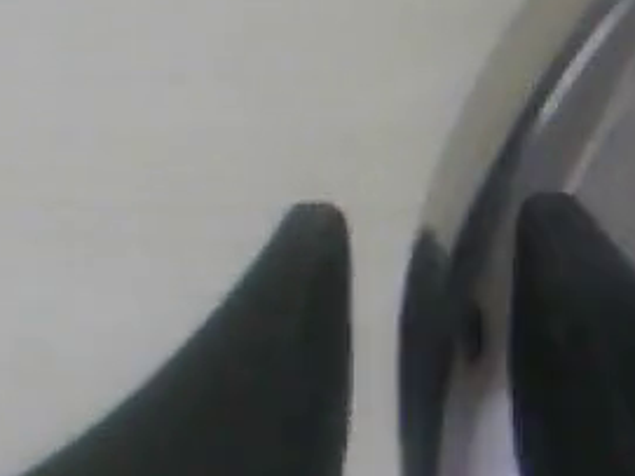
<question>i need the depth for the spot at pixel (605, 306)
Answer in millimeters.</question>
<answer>96</answer>
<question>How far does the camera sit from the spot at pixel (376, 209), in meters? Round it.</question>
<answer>0.16</answer>
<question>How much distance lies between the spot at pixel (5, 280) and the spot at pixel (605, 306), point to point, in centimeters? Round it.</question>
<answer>10</answer>
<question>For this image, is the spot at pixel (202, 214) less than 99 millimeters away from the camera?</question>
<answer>no</answer>
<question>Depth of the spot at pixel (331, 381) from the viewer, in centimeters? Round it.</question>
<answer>11</answer>
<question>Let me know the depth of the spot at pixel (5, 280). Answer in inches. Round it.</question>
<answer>7</answer>
